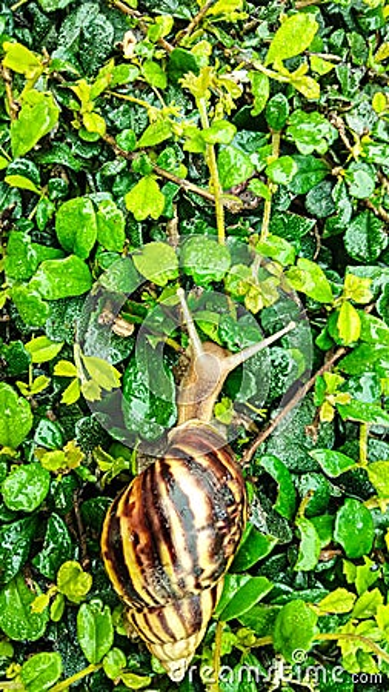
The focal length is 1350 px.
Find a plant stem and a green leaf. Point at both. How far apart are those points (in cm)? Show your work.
Plant stem: at (212, 174), depth ≈ 39.5 cm
Green leaf: at (148, 397), depth ≈ 40.1 cm
Difference in the image plane ≈ 6.8 cm
Depth difference = 40.1 − 39.5 = 0.6 cm
Total distance = √(difference in the image plane² + depth difference²) = √(6.8² + 0.6²) = 6.8 cm
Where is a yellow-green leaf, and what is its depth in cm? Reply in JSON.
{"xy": [348, 323], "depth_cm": 40.4}
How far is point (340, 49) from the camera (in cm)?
42.1
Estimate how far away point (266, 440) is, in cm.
41.3
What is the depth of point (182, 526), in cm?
37.9
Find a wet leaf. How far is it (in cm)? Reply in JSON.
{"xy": [33, 122], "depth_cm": 38.5}
